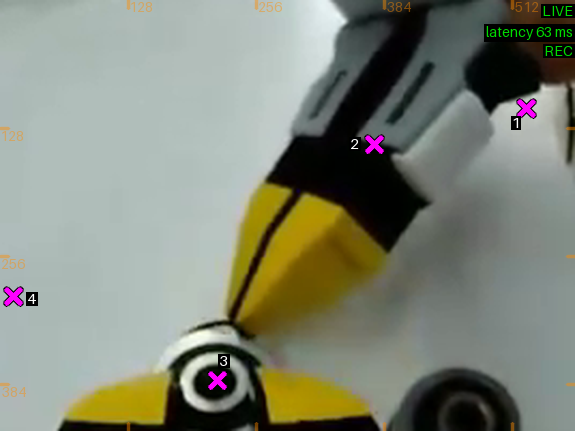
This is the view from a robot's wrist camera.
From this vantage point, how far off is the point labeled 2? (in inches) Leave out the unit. 5.2
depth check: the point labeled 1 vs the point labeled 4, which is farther point labeled 1
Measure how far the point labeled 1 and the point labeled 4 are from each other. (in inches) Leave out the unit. 13.7
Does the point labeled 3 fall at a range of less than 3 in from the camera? No
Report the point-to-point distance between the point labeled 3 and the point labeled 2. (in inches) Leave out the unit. 3.3
